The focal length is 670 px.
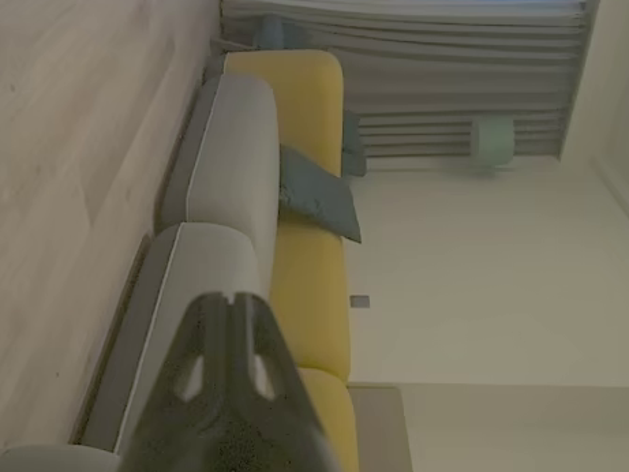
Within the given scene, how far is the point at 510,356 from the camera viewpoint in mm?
3055

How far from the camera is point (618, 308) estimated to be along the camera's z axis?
3387 mm

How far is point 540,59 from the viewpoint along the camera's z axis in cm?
414.9

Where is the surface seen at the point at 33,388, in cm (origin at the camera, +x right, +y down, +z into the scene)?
(-52.6, 28.4, 119.2)

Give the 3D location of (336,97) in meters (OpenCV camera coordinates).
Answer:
(0.093, -0.679, 3.283)

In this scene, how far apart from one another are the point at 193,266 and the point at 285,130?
1.58 metres

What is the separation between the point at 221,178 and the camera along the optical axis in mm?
2257

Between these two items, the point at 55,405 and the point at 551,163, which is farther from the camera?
the point at 551,163

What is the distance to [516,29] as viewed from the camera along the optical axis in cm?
403.3

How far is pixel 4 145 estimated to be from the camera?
42.42 inches

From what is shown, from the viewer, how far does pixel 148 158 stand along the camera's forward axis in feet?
6.97

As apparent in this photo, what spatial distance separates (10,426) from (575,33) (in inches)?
153.89

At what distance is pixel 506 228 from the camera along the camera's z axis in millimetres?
3918

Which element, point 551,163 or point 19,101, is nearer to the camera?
point 19,101

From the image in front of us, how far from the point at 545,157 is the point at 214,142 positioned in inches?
111.14

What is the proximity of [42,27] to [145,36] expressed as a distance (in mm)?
891

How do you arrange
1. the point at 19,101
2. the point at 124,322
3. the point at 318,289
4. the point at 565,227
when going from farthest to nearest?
the point at 565,227 → the point at 318,289 → the point at 124,322 → the point at 19,101

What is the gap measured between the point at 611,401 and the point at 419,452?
0.86 meters

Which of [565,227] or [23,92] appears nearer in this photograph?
[23,92]

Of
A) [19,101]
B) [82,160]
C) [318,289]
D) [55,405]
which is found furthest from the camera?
[318,289]

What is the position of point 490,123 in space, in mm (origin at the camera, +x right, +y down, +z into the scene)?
(1064, -694, 4223)

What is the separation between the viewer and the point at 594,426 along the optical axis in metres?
3.11

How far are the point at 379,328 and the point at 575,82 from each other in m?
2.17
